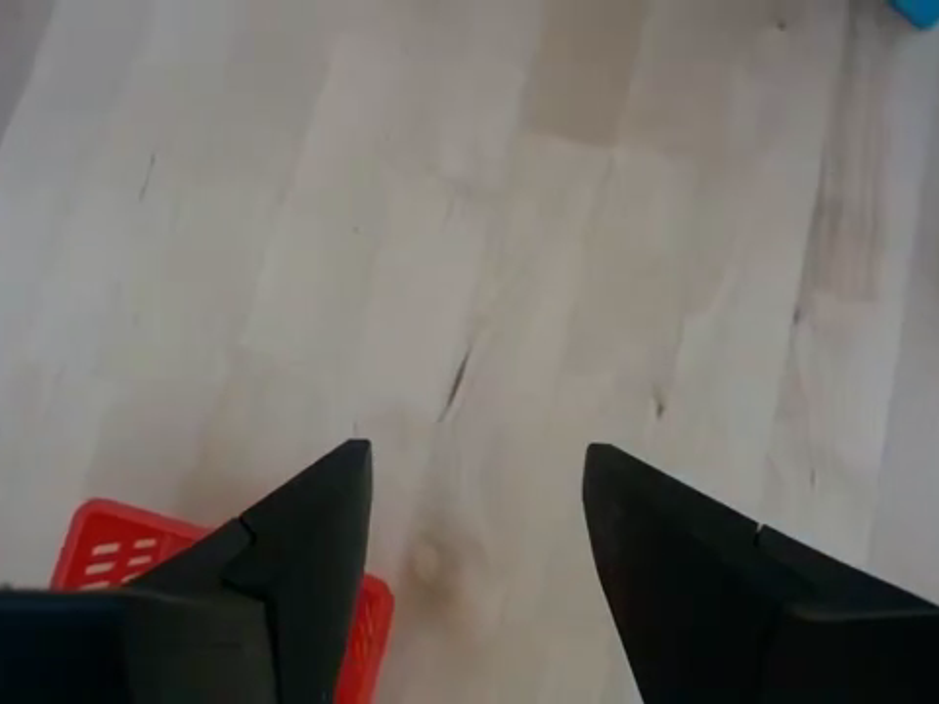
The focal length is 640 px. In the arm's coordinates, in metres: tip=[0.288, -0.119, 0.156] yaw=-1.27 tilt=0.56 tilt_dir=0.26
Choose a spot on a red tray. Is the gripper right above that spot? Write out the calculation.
Red tray: pixel (128, 554)
Going straight down, the gripper lands at: (432, 483)
Offset right in the picture ≈ -0.116 m
Offset up in the picture ≈ -0.026 m
Picture right, in the arm's axes = (cos(yaw), sin(yaw)) = (cos(-1.27), sin(-1.27)) = (0.296, -0.955)
Picture up, in the arm's axes = (-sin(yaw), cos(yaw)) = (0.955, 0.296)
Move = offset right × picture right + offset up × picture up = -0.116 × (0.296, -0.955) + (-0.026) × (0.955, 0.296) = (-0.059, 0.103) m
Goal = tip + move = (0.288, -0.119) + (-0.059, 0.103) = (0.229, -0.016) m
Distance to move = √((-0.059)² + 0.103²) = 0.119 m
Lined up (within 0.02 m)? 0.119 ≥ 0.02, so no
